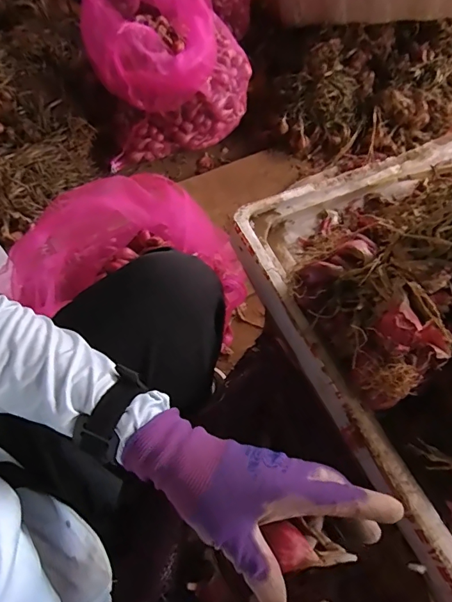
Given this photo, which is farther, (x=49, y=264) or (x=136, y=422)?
(x=49, y=264)

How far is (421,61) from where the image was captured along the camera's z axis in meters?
1.164

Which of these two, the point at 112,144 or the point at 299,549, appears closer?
the point at 299,549

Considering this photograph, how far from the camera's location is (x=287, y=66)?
1.170m

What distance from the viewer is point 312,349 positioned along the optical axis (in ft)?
1.402

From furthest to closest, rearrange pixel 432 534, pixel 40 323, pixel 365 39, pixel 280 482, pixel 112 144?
1. pixel 365 39
2. pixel 112 144
3. pixel 432 534
4. pixel 40 323
5. pixel 280 482

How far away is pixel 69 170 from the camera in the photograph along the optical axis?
3.161 ft

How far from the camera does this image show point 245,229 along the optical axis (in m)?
0.484

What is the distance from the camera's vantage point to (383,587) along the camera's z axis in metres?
0.387

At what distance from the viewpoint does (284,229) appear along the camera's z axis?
1.715ft

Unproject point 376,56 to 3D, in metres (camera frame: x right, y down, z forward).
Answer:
(0.417, -0.677, 1.196)

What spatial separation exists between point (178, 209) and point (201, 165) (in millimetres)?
431

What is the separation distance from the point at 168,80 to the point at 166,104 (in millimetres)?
67

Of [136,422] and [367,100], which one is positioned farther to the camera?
[367,100]

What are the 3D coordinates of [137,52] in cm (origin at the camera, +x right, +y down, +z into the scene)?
(-19.1, -53.6, 92.2)

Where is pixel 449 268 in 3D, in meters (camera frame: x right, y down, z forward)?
(0.204, -0.030, 0.392)

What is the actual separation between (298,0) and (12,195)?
927 millimetres

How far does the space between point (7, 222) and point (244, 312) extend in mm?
556

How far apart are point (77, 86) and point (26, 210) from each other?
0.418 m

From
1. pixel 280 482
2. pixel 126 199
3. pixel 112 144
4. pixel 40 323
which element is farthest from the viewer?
pixel 112 144

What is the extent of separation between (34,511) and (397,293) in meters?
0.372

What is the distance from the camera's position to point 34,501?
1.176 feet

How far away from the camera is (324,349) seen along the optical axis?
431 mm
